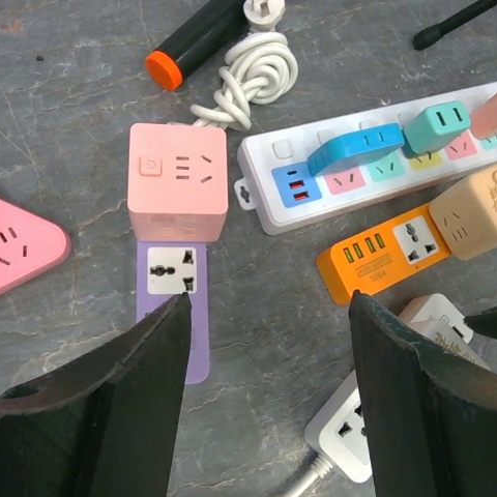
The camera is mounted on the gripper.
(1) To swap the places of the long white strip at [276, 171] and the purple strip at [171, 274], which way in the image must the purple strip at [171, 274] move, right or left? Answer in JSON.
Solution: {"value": "right"}
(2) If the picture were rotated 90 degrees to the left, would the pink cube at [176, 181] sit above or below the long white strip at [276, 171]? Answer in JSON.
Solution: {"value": "below"}
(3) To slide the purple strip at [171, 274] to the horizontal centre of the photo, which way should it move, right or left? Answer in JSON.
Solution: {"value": "right"}
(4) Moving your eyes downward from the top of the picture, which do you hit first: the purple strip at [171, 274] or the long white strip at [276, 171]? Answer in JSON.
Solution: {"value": "the long white strip"}
